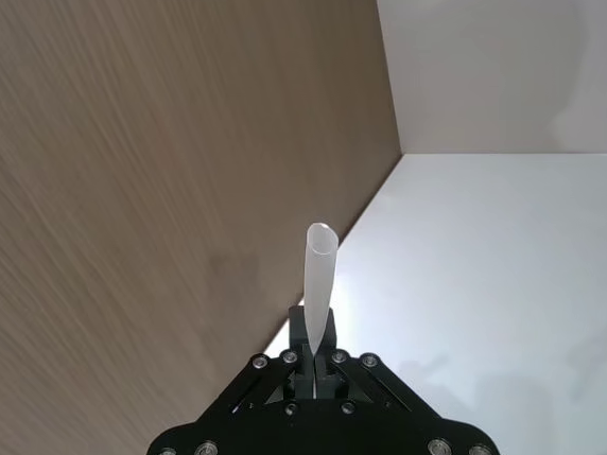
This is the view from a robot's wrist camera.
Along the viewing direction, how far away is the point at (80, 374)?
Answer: The point at (80, 374) sits about 0.296 m away.
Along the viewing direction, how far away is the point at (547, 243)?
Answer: The point at (547, 243) sits about 0.502 m away.
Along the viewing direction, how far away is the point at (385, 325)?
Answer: The point at (385, 325) sits about 0.468 m away.
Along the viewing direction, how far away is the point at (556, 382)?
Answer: The point at (556, 382) sits about 0.360 m away.
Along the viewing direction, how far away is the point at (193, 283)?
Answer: The point at (193, 283) sits about 0.382 m away.
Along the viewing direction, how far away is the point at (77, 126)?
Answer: The point at (77, 126) sits about 0.275 m away.
